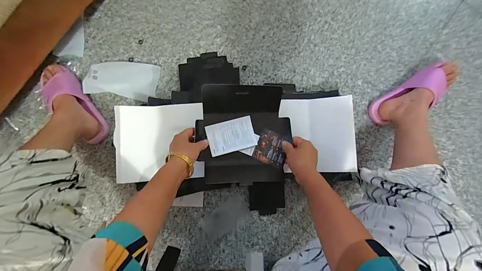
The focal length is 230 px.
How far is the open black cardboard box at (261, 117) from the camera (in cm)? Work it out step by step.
Edge pixels: (243, 85), (243, 185)
True size ≈ 22.3 cm
Apparent size = 185 - 85 = 100 px
Depth = focal length × true size / apparent size = 230 × 22.3 / 100 = 51.3 cm
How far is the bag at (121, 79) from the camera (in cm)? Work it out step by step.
Edge pixels: (84, 77), (156, 87)
True size ≈ 19.7 cm
Apparent size = √((156 - 84)² + (87 - 77)²) = 73 px
Depth = focal length × true size / apparent size = 230 × 19.7 / 73 = 62.1 cm
